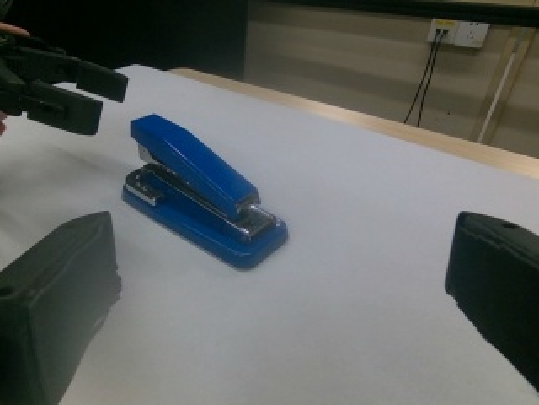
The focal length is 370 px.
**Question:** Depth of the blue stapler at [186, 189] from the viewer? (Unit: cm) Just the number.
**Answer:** 25.5

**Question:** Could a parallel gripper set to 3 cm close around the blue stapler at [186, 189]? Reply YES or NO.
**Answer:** NO

